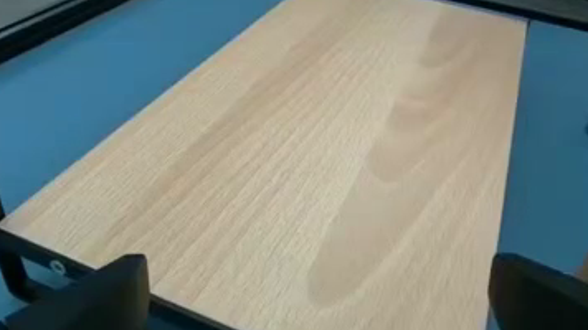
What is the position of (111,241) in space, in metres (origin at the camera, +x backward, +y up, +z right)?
(-0.229, -0.034, -0.080)

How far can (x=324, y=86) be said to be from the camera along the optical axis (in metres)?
0.335

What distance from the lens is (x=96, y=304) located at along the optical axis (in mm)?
80

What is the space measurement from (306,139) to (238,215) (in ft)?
0.219

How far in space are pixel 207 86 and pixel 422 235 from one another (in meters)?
0.161

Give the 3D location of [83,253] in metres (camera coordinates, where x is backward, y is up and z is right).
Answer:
(-0.222, -0.038, -0.090)

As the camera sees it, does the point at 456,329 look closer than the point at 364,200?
Yes

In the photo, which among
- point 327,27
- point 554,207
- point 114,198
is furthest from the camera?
point 327,27

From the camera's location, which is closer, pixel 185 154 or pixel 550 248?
pixel 185 154

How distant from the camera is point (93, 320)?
0.079 metres

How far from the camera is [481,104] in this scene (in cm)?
33.7

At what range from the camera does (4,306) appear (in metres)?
0.248

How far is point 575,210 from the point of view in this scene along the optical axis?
0.346 metres

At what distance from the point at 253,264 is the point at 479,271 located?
0.097 metres

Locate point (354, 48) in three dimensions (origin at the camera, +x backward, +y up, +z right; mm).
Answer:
(-378, 81, 42)

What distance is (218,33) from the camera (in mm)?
503

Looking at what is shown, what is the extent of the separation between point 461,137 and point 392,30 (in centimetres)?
13.4

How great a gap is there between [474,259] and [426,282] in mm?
26

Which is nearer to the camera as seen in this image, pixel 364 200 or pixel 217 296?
pixel 217 296

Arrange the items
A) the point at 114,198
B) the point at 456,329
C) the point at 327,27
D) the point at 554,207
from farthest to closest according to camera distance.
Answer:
the point at 327,27 → the point at 554,207 → the point at 114,198 → the point at 456,329

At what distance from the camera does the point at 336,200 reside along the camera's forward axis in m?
0.257

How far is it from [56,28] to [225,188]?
31.4cm

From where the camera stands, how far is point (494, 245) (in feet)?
0.797
